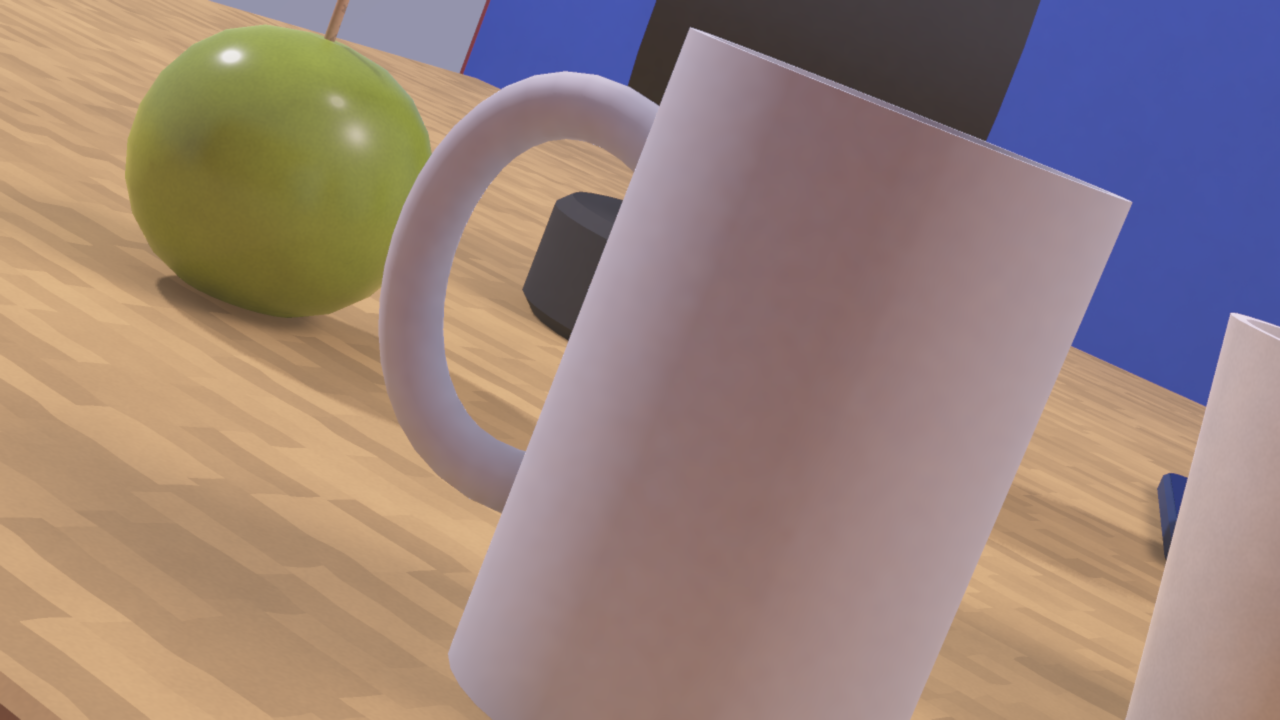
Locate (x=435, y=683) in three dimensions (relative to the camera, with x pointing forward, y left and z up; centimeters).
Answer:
(29.3, 2.8, -4.5)

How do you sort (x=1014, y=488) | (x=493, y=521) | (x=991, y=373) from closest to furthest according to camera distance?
(x=991, y=373) → (x=493, y=521) → (x=1014, y=488)

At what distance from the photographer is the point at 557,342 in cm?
58.2

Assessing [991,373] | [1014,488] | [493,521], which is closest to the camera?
[991,373]

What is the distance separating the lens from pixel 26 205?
0.492m

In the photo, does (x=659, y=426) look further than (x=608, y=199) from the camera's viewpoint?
No

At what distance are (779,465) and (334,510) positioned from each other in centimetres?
10.8

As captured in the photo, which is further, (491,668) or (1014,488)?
(1014,488)

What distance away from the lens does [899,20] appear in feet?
1.863

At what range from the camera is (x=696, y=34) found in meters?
0.285

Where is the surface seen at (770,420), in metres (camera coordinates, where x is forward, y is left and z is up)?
(0.270, -0.017, -0.008)

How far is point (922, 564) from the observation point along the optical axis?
28.0 cm

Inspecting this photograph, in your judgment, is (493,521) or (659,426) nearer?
(659,426)

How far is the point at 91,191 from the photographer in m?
0.537

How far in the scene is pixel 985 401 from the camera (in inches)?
10.84

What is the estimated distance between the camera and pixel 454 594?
13.14 inches

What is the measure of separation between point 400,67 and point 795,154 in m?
1.026

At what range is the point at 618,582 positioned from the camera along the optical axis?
0.909 ft

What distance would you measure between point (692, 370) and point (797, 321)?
0.015 meters

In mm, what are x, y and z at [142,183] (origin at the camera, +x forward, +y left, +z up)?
(452, 106, 38)

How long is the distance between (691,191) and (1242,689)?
6.07 inches

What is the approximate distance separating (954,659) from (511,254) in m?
0.326

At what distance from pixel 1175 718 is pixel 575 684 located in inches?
5.69
